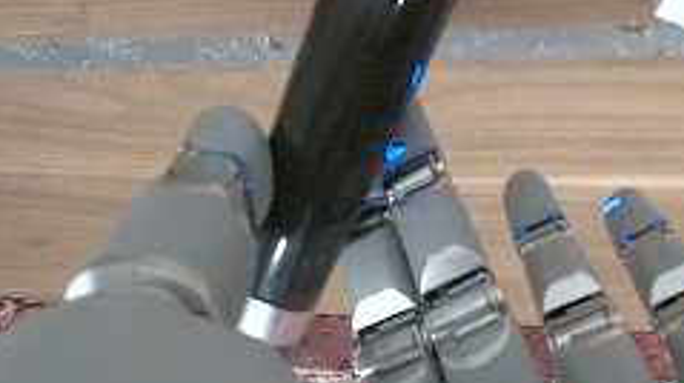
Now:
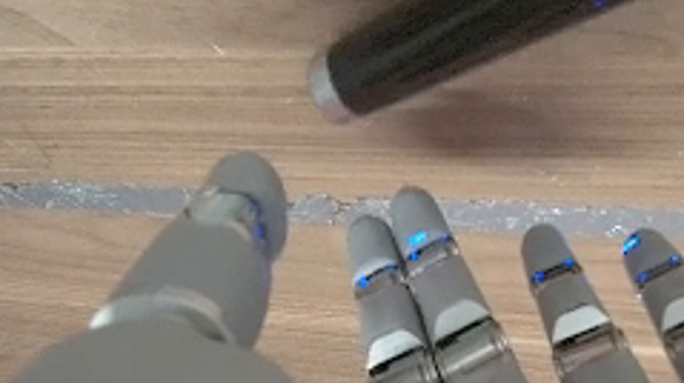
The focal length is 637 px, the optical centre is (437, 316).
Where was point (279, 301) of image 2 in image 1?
hidden
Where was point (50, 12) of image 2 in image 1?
out of view
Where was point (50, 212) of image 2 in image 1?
[85, 72]
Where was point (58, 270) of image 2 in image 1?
[90, 135]
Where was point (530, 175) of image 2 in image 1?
[468, 0]
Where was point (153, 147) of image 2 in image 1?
out of view
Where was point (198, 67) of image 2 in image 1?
out of view
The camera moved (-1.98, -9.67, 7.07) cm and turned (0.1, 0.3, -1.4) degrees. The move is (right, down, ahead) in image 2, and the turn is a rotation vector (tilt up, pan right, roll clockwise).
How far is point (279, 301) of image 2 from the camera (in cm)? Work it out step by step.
In image 1: hidden, so can't triangulate
Depth ≈ 36.2 cm
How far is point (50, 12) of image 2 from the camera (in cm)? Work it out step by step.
In image 1: out of view, so can't triangulate
Depth ≈ 22.9 cm
